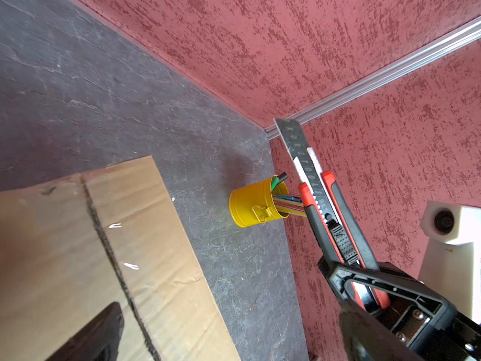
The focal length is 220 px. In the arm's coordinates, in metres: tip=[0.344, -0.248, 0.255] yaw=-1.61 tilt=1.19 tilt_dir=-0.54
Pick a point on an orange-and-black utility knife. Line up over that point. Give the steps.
Orange-and-black utility knife: at (340, 238)
Going straight down, the gripper lands at: (130, 313)
Gap right in the image ≈ 0.109 m
Gap up in the image ≈ 0.049 m
Image right, in the arm's axes = (cos(yaw), sin(yaw)) = (cos(-1.61), sin(-1.61)) = (-0.039, -0.999)
Image up, in the arm's axes = (-sin(yaw), cos(yaw)) = (0.999, -0.039)
Move = gap right × image right + gap up × image up = 0.109 × (-0.039, -0.999) + 0.049 × (0.999, -0.039) = (0.045, -0.111) m
New position = tip + move = (0.344, -0.248) + (0.045, -0.111) = (0.389, -0.359) m
Length of the move = √(0.045² + (-0.111)²) = 0.120 m
Lined up before moving (within 0.02 m)? 0.120 ≥ 0.02, so no
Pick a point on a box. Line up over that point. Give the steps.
Box: at (27, 253)
Going straight down, the gripper lands at: (130, 313)
Gap right in the image ≈ -0.061 m
Gap up in the image ≈ 0.026 m
Image right, in the arm's axes = (cos(yaw), sin(yaw)) = (cos(-1.61), sin(-1.61)) = (-0.039, -0.999)
Image up, in the arm's axes = (-sin(yaw), cos(yaw)) = (0.999, -0.039)
Move = gap right × image right + gap up × image up = -0.061 × (-0.039, -0.999) + 0.026 × (0.999, -0.039) = (0.028, 0.060) m
New position = tip + move = (0.344, -0.248) + (0.028, 0.060) = (0.372, -0.188) m
Length of the move = √(0.028² + 0.060²) = 0.066 m
Lined up before moving (within 0.02 m)? 0.066 ≥ 0.02, so no
